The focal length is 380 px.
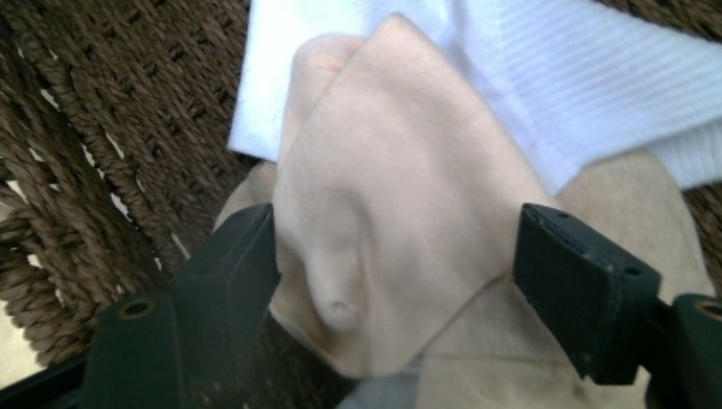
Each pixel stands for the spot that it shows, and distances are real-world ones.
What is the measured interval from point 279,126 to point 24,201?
0.255ft

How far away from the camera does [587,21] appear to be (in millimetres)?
117

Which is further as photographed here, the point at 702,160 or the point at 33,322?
the point at 702,160

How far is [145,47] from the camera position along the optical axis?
155 mm

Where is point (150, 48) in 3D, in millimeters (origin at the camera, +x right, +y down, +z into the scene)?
(-88, -65, 155)

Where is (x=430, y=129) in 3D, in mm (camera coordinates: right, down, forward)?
(21, -23, 115)

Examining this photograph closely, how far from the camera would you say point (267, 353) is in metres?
0.148

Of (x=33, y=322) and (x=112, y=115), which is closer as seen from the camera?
(x=33, y=322)

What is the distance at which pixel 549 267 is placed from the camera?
8.0 cm

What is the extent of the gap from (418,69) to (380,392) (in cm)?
11.1

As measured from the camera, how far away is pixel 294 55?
5.16 inches

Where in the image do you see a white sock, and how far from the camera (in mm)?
(556, 76), 120 mm

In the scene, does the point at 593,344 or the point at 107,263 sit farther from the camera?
the point at 107,263

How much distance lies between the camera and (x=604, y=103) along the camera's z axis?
0.382 ft

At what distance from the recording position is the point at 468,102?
4.40 inches

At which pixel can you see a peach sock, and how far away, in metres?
(403, 170), 0.117 metres

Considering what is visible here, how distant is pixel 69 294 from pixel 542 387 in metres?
0.146

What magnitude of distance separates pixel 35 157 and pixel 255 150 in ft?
0.220

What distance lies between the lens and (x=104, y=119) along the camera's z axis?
0.156m
